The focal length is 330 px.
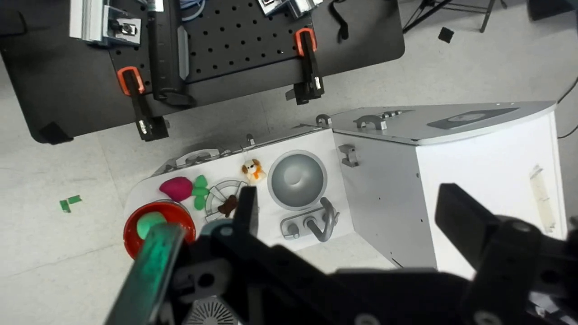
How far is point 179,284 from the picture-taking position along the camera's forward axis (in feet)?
0.318

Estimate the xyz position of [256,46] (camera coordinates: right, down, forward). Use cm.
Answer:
(-5.4, -18.2, 51.4)

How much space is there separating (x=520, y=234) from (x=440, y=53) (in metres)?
1.553

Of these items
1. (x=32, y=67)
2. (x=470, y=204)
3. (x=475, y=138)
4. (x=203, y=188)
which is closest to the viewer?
(x=470, y=204)

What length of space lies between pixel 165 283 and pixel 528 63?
1.938 m

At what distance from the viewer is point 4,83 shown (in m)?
1.115

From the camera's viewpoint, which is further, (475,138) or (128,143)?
(128,143)

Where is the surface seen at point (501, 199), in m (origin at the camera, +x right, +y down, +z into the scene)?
(0.386, 0.065, 0.609)

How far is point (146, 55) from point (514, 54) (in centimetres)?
167.3

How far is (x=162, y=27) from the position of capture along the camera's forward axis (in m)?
0.448

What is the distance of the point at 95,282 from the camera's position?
1267mm

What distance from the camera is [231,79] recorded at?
0.518m

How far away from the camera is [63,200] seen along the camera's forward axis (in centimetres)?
120.2

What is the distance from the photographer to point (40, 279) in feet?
4.013

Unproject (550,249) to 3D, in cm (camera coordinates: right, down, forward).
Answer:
(8.9, 2.9, 11.4)

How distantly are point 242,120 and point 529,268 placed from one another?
1.253 m

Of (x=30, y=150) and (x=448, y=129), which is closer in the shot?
(x=448, y=129)

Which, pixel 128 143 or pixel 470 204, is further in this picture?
pixel 128 143

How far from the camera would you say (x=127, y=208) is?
819mm

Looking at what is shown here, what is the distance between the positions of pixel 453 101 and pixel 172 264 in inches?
64.86

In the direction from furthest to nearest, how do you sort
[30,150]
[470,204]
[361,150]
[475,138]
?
[30,150], [361,150], [475,138], [470,204]

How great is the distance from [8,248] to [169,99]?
116.6cm

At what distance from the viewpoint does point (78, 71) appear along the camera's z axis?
476 mm
